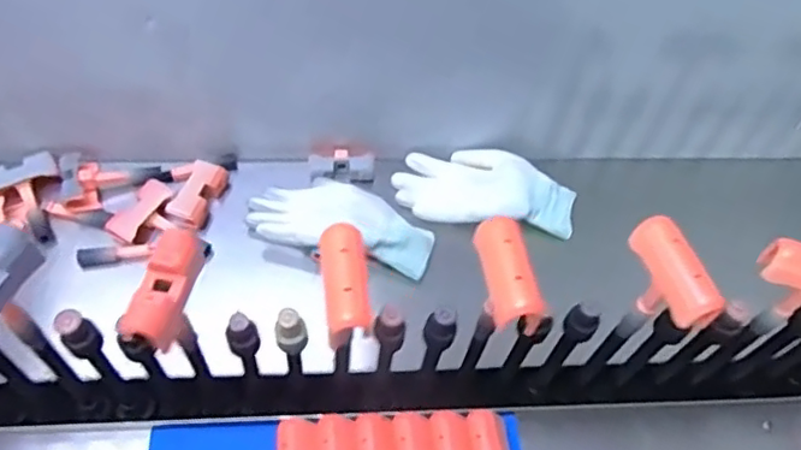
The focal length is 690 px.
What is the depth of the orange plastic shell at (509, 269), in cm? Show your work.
Edge pixels: (491, 218), (530, 336)
Actual span ≈ 8.3 cm
Span in the image = √((530 - 491)² + (336 - 218)²) = 124 px
Depth = focal length · actual span / span in the image = 690 · 8.3 / 124 = 46.2 cm
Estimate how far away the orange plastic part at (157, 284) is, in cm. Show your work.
Edge pixels: (194, 232), (143, 338)
Actual span ≈ 7.6 cm
Span in the image = √((194 - 143)² + (338 - 232)²) = 118 px
Depth = focal length · actual span / span in the image = 690 · 7.6 / 118 = 44.4 cm
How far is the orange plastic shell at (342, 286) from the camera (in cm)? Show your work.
Edge pixels: (333, 224), (347, 340)
Actual span ≈ 7.7 cm
Span in the image = √((347 - 333)² + (340 - 224)²) = 117 px
Depth = focal length · actual span / span in the image = 690 · 7.7 / 117 = 45.4 cm
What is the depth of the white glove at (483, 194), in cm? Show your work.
Edge pixels: (391, 176), (574, 200)
Actual span ≈ 20.9 cm
Span in the image = √((574 - 391)² + (200 - 176)²) = 185 px
Depth = focal length · actual span / span in the image = 690 · 20.9 / 185 = 78.0 cm
